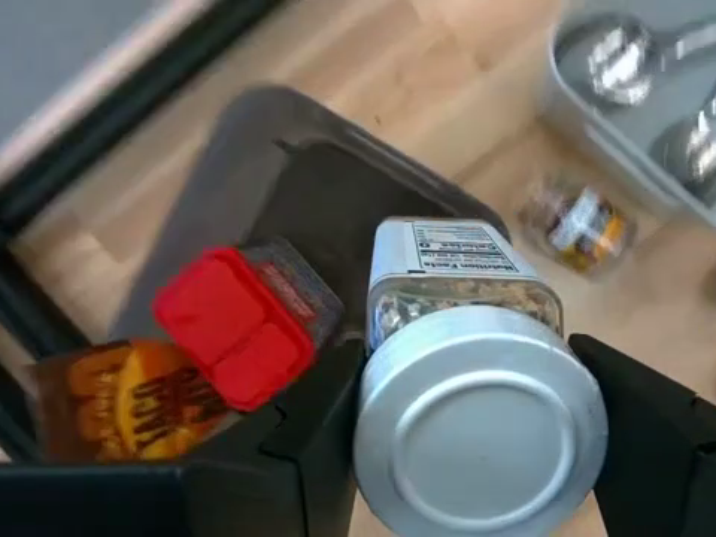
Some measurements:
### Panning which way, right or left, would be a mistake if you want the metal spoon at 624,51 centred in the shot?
left

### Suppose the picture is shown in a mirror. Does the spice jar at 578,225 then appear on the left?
yes

